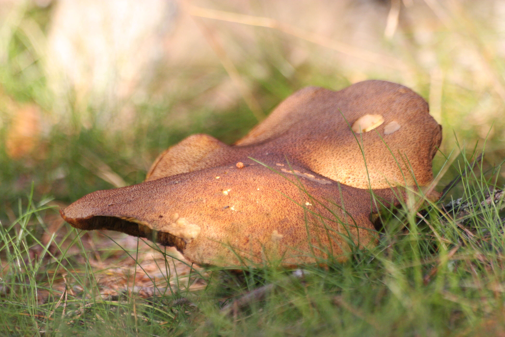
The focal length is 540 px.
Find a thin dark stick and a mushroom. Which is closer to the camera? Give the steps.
Thin dark stick: at (459, 177), depth ≈ 24.6 cm
Mushroom: at (272, 192), depth ≈ 19.3 cm
Compare the depths: 19.3 < 24.6
Closer: mushroom
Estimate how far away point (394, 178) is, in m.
0.212
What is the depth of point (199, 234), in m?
0.184
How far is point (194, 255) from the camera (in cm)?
18.1
